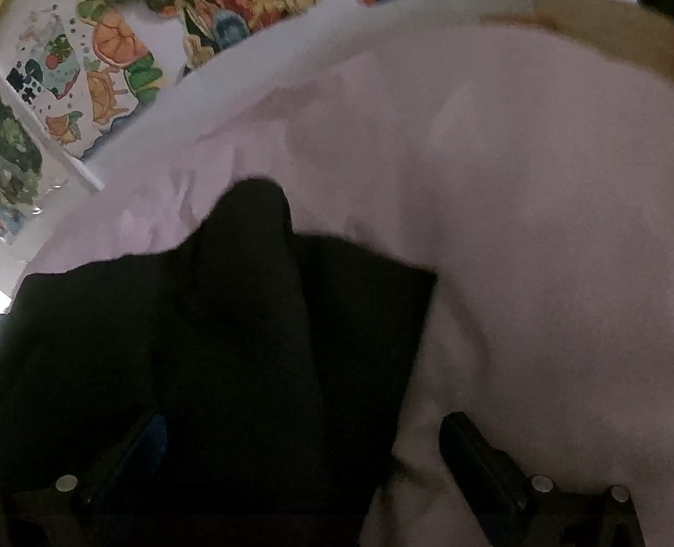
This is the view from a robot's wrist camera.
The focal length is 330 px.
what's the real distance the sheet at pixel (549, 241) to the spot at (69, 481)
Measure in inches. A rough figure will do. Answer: Approx. 6 inches.
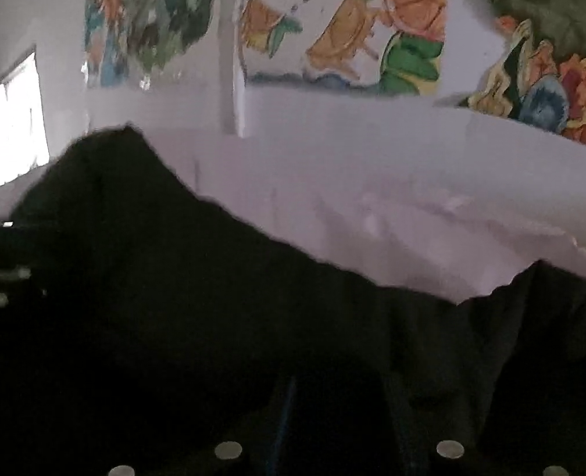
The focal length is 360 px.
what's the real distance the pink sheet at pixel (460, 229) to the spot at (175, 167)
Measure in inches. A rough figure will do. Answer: Approx. 11 inches.
